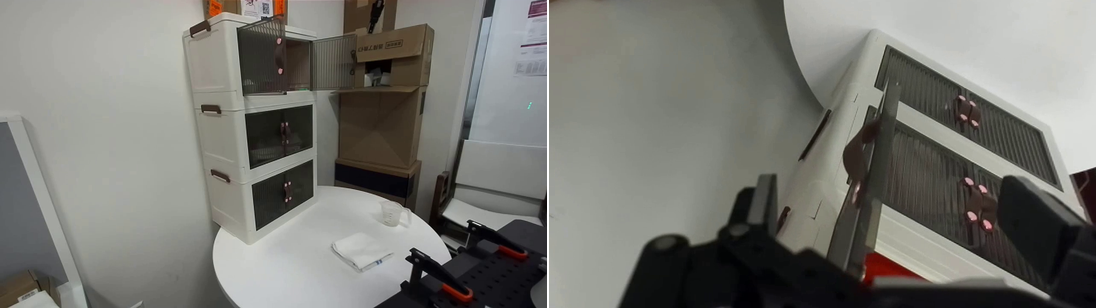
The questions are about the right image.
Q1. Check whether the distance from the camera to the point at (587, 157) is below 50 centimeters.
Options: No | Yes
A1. No

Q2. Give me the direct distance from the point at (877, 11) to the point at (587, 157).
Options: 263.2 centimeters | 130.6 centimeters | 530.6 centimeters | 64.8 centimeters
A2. 64.8 centimeters

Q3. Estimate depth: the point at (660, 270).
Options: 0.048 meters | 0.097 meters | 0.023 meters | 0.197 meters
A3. 0.097 meters

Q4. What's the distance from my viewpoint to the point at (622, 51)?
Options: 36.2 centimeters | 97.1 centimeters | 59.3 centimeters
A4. 97.1 centimeters

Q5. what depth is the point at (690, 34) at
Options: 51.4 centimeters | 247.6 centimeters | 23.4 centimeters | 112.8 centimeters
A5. 112.8 centimeters

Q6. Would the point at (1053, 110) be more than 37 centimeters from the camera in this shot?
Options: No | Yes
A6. Yes

